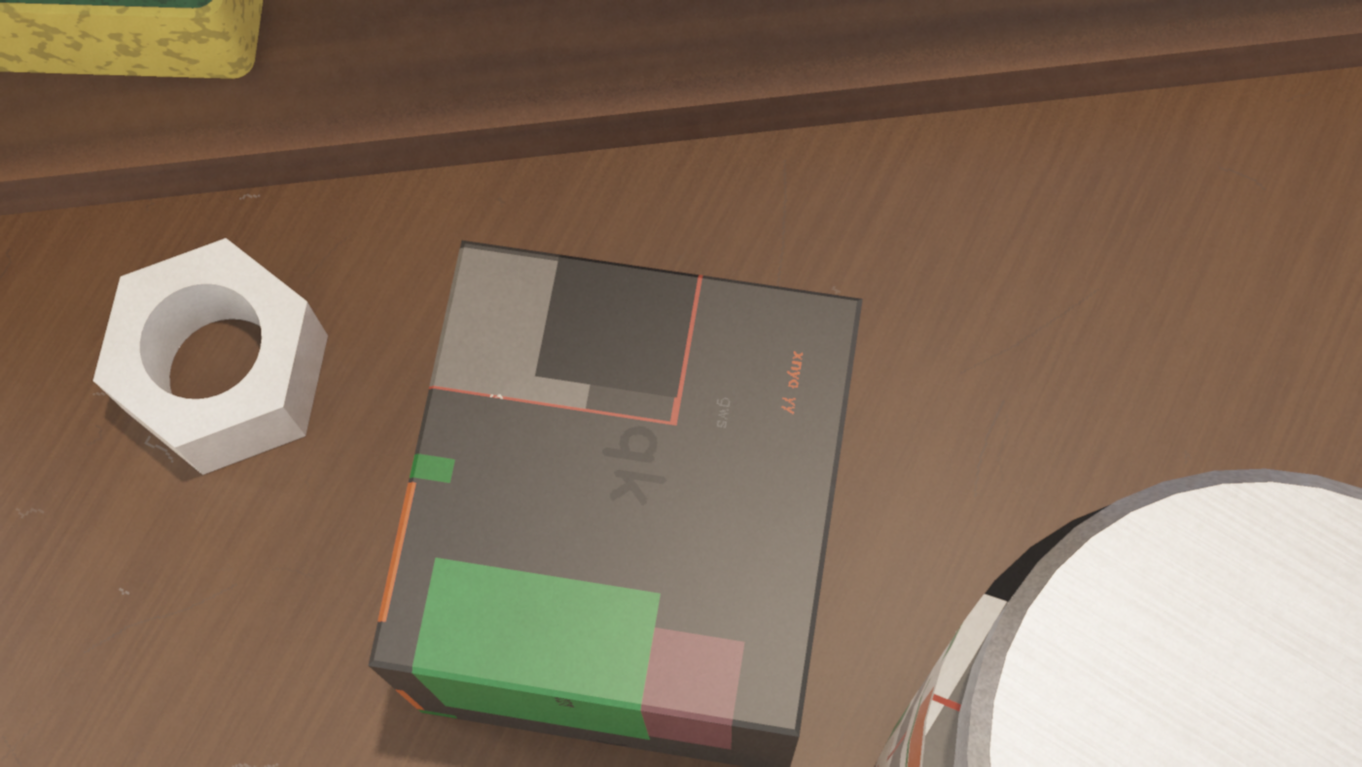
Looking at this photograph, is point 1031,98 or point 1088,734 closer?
point 1088,734

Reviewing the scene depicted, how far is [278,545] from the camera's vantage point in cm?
30.7

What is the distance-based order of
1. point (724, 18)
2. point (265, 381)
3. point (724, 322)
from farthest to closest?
point (724, 18) > point (265, 381) > point (724, 322)

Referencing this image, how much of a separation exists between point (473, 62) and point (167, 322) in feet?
0.228

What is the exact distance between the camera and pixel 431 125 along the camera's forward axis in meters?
0.316

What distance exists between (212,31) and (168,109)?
0.074 ft

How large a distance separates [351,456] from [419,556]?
0.060 m

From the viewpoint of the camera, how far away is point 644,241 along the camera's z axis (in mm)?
323

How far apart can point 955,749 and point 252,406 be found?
0.149 meters

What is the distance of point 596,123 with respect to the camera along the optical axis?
318 millimetres

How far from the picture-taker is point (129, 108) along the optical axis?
12.54 inches

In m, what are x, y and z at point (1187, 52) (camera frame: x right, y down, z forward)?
(0.088, -0.058, 0.317)

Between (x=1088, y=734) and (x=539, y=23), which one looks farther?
(x=539, y=23)

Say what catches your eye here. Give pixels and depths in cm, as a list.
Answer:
- nut [182, 310]: 31.0 cm

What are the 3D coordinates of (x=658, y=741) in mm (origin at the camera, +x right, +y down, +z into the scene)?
(-4, 55, 279)

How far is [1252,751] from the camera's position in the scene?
178 mm

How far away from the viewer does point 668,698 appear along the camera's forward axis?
249 millimetres

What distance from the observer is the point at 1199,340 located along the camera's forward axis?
12.38 inches
